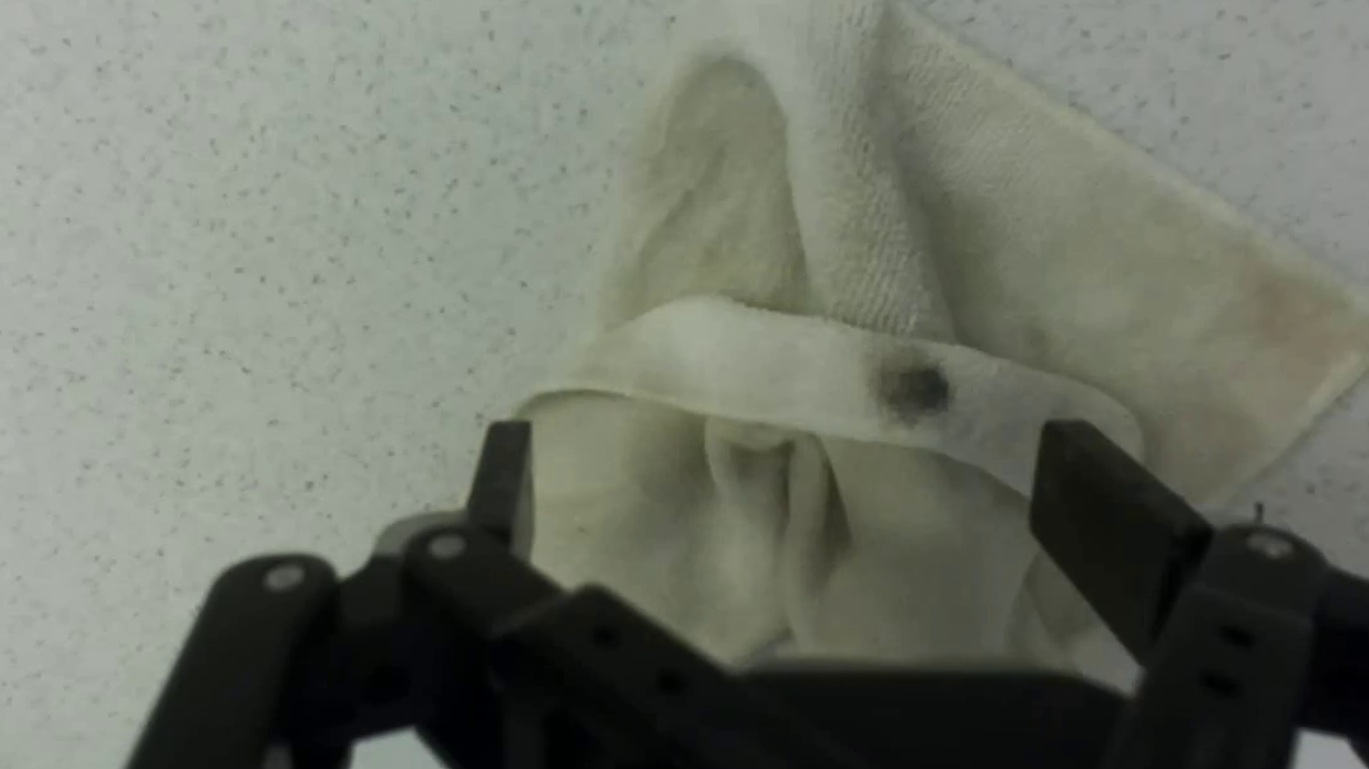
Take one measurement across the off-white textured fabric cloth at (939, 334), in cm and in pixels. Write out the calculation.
True size ≈ 16.0 cm
Endpoints: (737, 658), (1077, 115)
Size in the image = √((1077 − 737)² + (658 − 115)²) = 641 px
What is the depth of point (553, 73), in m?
0.225
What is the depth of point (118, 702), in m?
0.293
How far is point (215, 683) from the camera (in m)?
0.092
